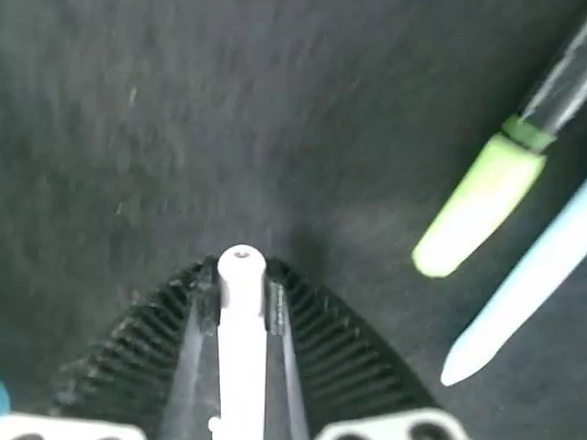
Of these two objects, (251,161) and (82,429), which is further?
(251,161)

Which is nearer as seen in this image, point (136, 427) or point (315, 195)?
point (136, 427)

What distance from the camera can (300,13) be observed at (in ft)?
0.362

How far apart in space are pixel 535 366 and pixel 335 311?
0.357 feet

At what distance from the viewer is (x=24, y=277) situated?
0.524ft

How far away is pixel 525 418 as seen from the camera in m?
0.200

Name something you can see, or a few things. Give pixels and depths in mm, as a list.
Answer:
- green highlighter (480, 203): 127 mm
- white pen (242, 357): 134 mm
- light blue pen (540, 273): 143 mm

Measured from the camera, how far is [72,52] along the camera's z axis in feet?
0.380

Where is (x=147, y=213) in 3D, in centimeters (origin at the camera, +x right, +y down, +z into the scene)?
(-4.3, -0.2, 14.4)

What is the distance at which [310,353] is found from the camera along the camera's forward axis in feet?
0.326

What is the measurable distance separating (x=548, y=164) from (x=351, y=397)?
3.34 inches

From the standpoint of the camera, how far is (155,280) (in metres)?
0.160

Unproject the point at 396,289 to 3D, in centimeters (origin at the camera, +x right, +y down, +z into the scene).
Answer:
(3.3, 2.2, 16.1)

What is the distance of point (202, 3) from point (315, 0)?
25 millimetres

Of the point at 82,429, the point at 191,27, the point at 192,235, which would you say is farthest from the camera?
the point at 192,235

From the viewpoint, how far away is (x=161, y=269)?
6.19 inches

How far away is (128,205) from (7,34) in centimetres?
5.3

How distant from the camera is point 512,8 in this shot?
11.0cm
